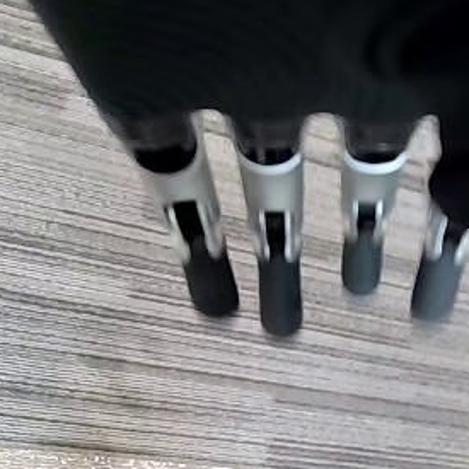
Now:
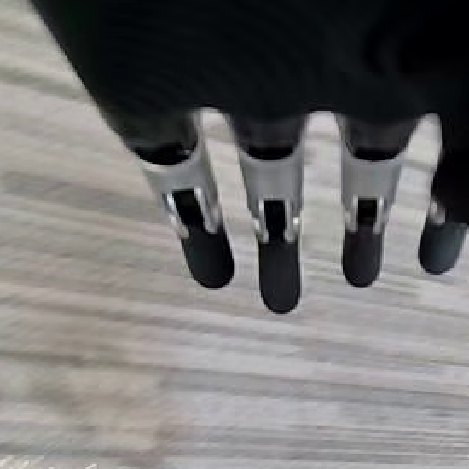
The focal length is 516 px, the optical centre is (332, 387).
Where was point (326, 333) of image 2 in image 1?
[437, 358]
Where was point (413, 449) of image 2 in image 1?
out of view
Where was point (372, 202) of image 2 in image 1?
on the gripper
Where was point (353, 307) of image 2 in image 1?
[464, 334]
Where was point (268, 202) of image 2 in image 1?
on the gripper
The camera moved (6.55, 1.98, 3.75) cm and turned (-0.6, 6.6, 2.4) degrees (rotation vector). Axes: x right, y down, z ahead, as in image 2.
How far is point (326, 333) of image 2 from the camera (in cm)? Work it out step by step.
In image 1: (437, 358)
Lens distortion: small
With the camera's turn undone = (437, 358) rotated by (0.6, -6.6, -2.4) degrees = (375, 350)
Parallax in x = 375 − 326 = 49 px
Pixels from centre = 375 − 332 = 43 px
Depth = (focal length × move right − pixels from centre × move ahead) ÷ parallax = (516 × 6.55 − 43 × 3.75) ÷ 49 = (3379.8 − 161.25) ÷ 49 = 3218.55 ÷ 49 = 65.7 cm
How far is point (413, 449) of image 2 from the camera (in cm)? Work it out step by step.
In image 1: out of view, so can't triangulate
Depth ≈ 69.0 cm
